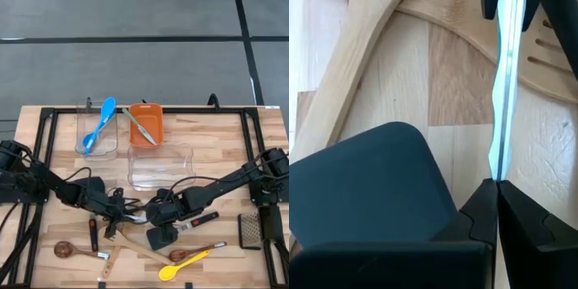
Distance, the thin metal shank at (503, 96) to the point at (368, 277) (mm)? Answer in JSON. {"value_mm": 80}
What distance separates the point at (570, 77) from the camera (mm)? Answer in JSON. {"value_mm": 141}
The thin metal shank at (503, 96) is how far from the camera (mm)? Answer in JSON. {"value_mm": 98}
